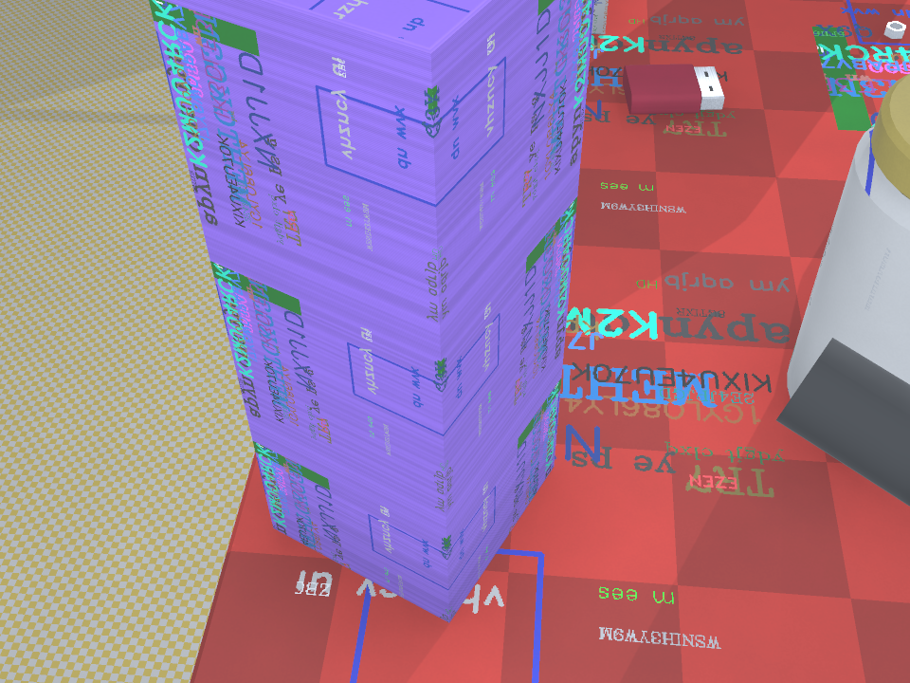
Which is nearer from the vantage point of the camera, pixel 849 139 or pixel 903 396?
pixel 903 396

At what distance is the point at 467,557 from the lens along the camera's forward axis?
1.103 feet

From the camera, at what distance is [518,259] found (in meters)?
0.277

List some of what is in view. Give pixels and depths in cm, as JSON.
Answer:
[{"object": "plug", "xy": [671, 88], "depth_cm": 53.5}]

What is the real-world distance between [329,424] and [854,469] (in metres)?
0.142

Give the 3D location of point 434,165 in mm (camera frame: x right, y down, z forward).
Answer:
(-4, -35, 215)

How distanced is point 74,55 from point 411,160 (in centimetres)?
201.1

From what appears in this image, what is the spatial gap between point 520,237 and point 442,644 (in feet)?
0.464

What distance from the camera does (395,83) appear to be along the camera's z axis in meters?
0.207

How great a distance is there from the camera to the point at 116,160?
5.913 feet

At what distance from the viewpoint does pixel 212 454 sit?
1370 millimetres

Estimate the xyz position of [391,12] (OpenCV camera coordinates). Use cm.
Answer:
(-1.2, -6.3, 20.6)

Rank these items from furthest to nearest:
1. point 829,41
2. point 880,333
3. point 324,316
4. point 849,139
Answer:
point 829,41
point 849,139
point 880,333
point 324,316

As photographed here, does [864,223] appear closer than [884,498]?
Yes

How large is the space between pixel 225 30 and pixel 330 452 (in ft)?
0.440

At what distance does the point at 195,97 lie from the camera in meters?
0.242

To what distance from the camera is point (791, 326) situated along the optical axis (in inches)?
17.18

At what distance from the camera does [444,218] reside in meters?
0.228
